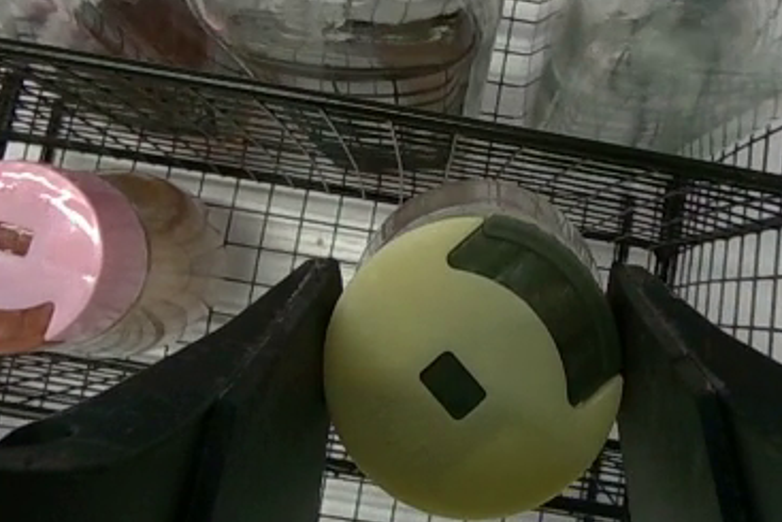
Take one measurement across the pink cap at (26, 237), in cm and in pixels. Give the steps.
True span ≈ 4.4 cm
Endpoints: (26, 162), (26, 350)
Apparent span = 350 − 162 = 188 px
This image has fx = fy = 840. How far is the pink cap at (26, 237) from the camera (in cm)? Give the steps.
Distance from the camera = focal length × true span / apparent span = 840 × 4.4 / 188 = 19.7 cm
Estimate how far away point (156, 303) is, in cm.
24.5
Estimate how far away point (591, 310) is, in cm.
12.1
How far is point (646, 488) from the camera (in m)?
0.104
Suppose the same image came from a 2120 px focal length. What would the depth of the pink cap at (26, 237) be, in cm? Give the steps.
Distance from the camera = focal length × true span / apparent span = 2120 × 4.4 / 188 = 49.6 cm
